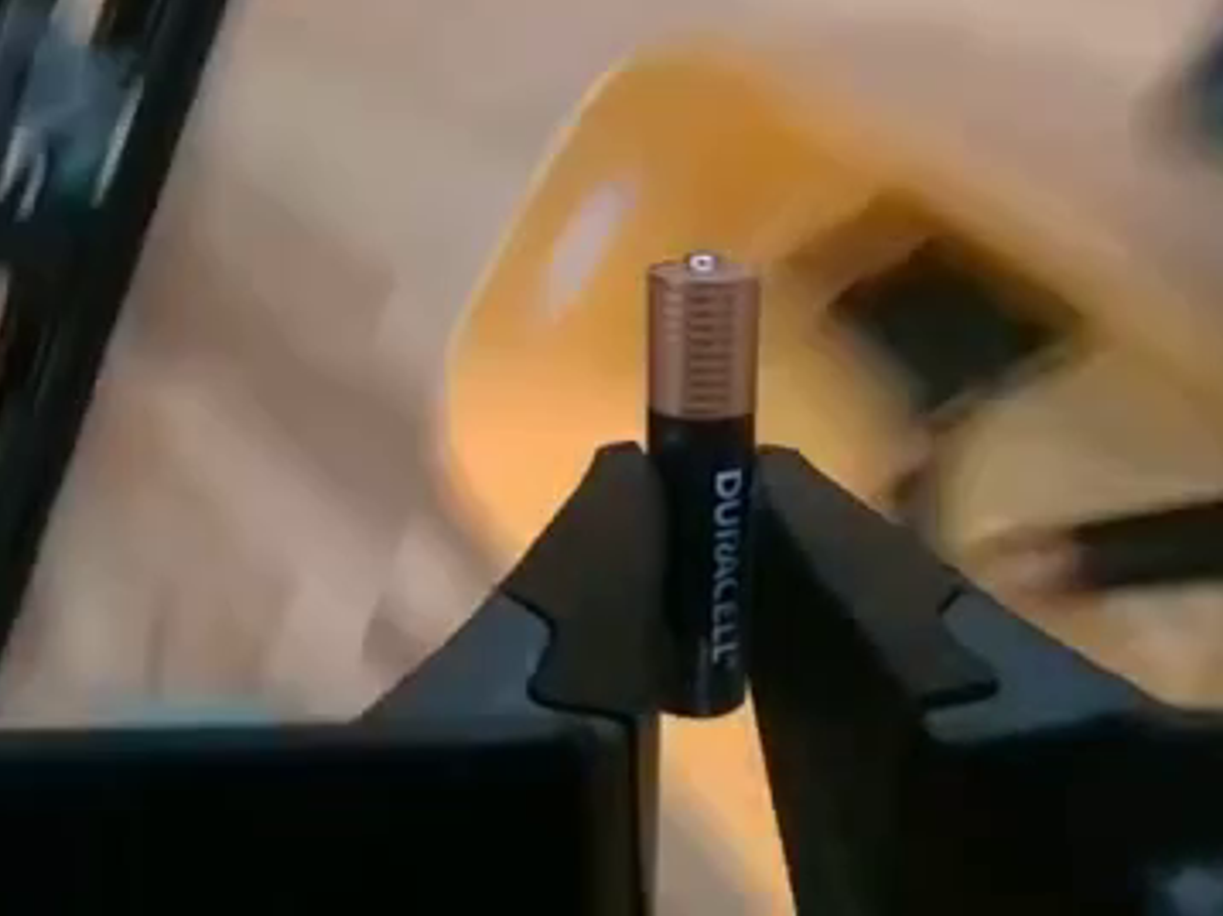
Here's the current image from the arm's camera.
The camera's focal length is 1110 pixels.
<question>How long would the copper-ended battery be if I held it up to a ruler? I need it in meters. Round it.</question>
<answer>It's about 0.04 metres long.</answer>
